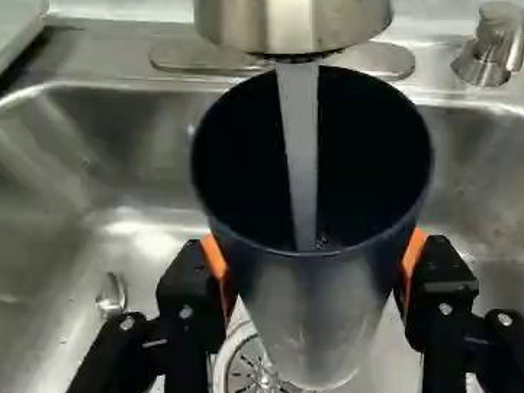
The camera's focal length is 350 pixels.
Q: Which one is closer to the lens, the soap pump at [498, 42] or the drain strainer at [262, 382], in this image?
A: The soap pump
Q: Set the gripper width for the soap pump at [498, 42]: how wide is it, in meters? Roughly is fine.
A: Approx. 0.05 meters
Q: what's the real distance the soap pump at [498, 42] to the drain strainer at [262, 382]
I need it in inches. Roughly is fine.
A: Approx. 16 inches
